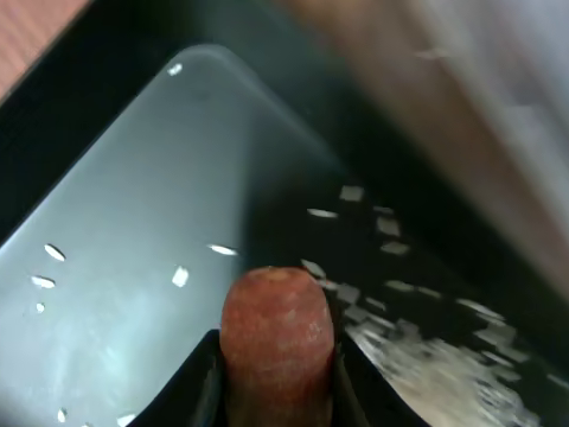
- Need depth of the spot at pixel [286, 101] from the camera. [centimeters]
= 13.9
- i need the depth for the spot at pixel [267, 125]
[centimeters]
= 13.9
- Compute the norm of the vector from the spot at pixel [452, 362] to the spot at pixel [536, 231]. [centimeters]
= 6.2
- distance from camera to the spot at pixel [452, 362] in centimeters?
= 15.0
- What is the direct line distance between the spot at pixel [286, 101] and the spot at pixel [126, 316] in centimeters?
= 9.7
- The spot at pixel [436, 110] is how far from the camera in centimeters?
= 14.7
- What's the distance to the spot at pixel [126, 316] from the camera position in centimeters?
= 13.8
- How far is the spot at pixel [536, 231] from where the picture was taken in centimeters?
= 15.6
